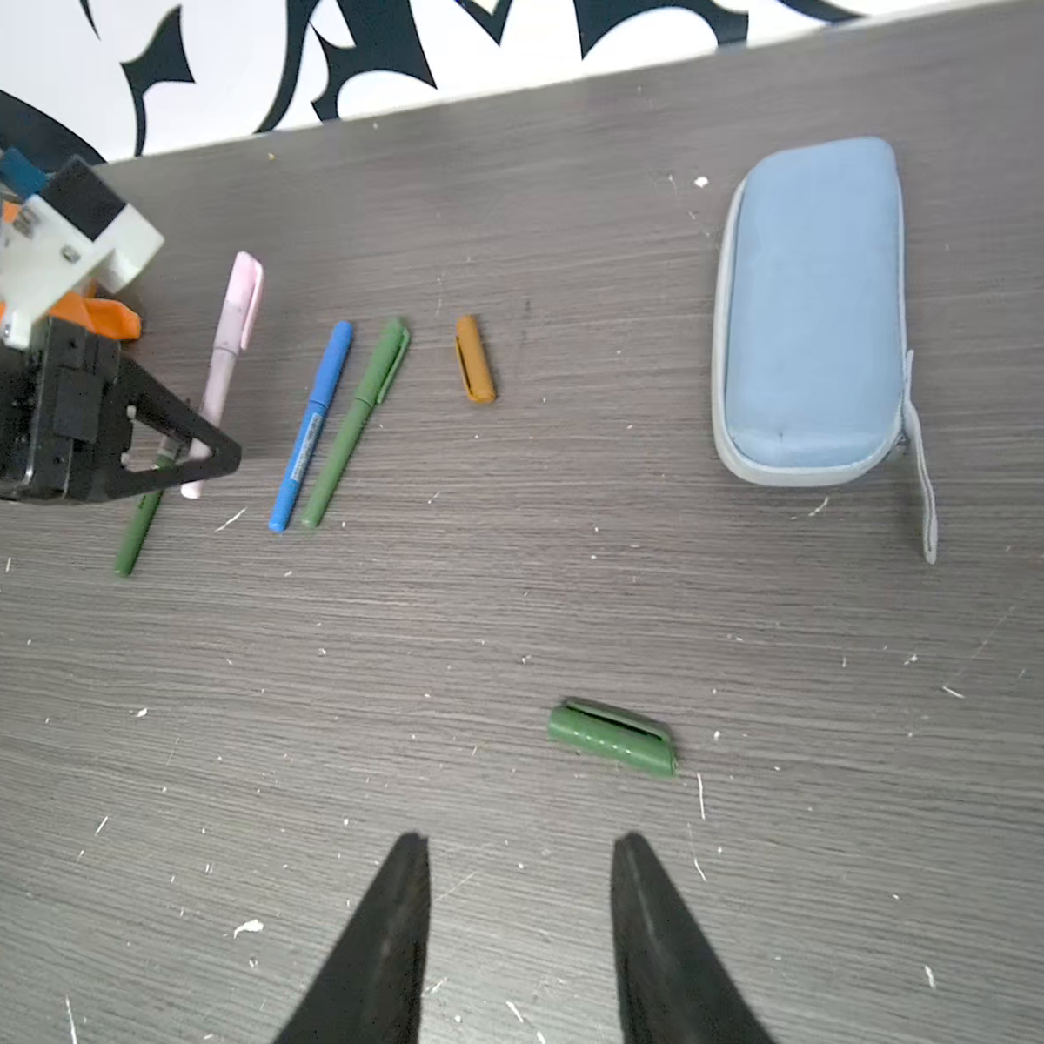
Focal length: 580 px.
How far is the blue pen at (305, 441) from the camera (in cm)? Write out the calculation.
Physical size ≈ 13.9 cm
Edges: (274, 532), (346, 322)
Apparent size = √((346 - 274)² + (532 - 322)²) = 222 px
Depth = focal length × physical size / apparent size = 580 × 13.9 / 222 = 36.3 cm
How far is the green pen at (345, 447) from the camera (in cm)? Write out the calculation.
Physical size ≈ 13.6 cm
Edges: (308, 527), (403, 323)
Apparent size = √((403 - 308)² + (527 - 323)²) = 225 px
Depth = focal length × physical size / apparent size = 580 × 13.6 / 225 = 35.1 cm
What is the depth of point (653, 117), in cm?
39.6
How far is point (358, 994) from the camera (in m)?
0.062
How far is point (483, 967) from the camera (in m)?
0.253
